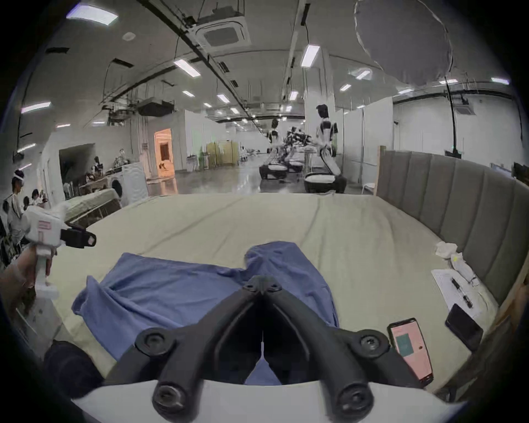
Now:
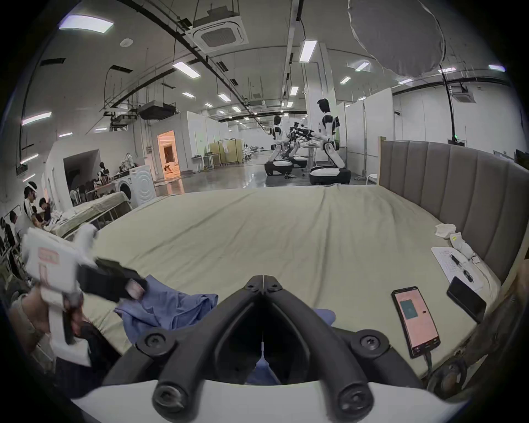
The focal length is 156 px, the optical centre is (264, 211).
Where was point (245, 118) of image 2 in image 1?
[243, 120]
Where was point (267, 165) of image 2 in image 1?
[262, 169]
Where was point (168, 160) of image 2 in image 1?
[163, 158]
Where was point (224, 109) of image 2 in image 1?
[222, 110]
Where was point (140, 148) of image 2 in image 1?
[135, 145]
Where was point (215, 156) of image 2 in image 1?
[211, 157]
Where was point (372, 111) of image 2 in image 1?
[371, 119]
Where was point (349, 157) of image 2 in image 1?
[345, 164]
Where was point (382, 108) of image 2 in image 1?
[381, 117]
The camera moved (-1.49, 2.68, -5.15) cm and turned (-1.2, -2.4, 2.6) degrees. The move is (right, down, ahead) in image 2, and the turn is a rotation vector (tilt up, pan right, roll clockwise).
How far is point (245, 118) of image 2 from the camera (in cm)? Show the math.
In image 1: (243, 120)
Lens distortion: too large to triangulate
Estimated depth ~ 706.6 cm
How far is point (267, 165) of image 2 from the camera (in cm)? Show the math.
In image 1: (262, 169)
Lens distortion: small
Without the rotation = (262, 169) rotated by (1.2, 2.4, -2.6) degrees = (267, 165)
Disparity in x = 267 - 267 = 0 px, too small to triangulate
Estimated depth ~ 378.8 cm
